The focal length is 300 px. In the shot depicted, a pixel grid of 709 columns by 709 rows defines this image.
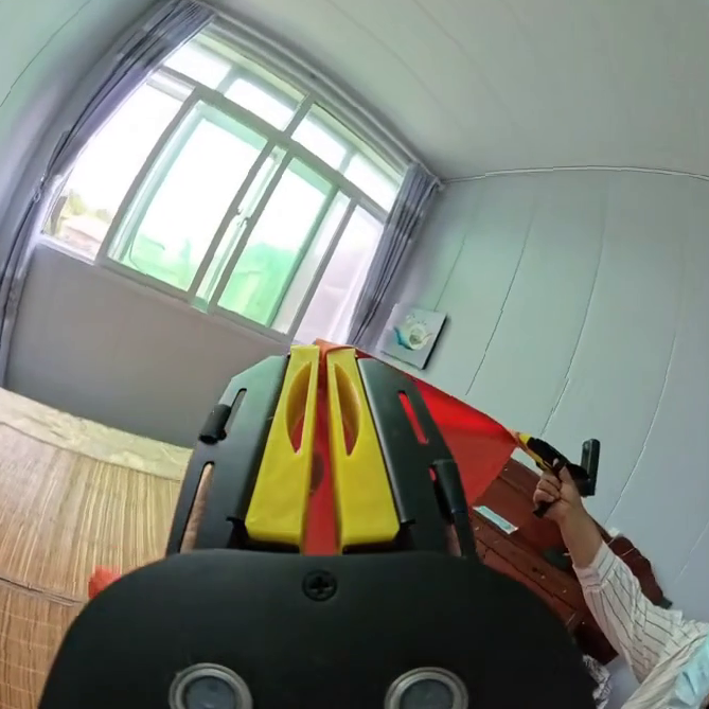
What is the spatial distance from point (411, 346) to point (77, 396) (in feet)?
8.612

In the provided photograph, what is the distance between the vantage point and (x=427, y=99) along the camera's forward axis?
1832 millimetres

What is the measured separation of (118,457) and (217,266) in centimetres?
154.2

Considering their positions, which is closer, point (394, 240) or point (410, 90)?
point (410, 90)

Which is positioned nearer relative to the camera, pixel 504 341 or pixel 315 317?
pixel 504 341

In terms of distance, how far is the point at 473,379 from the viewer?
79.17 inches

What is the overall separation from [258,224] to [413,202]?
60.10 inches

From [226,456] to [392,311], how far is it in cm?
278.0

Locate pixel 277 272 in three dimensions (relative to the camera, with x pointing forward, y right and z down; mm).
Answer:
(2353, -629, -675)

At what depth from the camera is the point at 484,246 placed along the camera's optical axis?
2.274 metres

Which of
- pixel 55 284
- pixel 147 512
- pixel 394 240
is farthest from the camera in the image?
pixel 394 240

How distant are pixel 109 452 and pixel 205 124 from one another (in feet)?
7.511

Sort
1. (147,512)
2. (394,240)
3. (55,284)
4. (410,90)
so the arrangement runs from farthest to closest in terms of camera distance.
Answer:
(394,240) → (410,90) → (55,284) → (147,512)

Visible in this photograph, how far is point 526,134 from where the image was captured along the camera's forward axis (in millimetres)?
1742

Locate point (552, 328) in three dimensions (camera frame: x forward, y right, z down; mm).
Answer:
(1698, 1275, -166)

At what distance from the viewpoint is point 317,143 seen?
2229 mm

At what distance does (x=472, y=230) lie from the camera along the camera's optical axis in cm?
240.9

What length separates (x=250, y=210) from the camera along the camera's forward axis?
2.073m

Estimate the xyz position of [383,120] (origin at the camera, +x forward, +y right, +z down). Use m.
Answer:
(2.256, 0.319, -2.134)

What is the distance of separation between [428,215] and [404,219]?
0.349 m

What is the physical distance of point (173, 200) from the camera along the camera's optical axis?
171.0 cm

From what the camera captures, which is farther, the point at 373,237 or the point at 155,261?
the point at 373,237

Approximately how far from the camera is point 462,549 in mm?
61
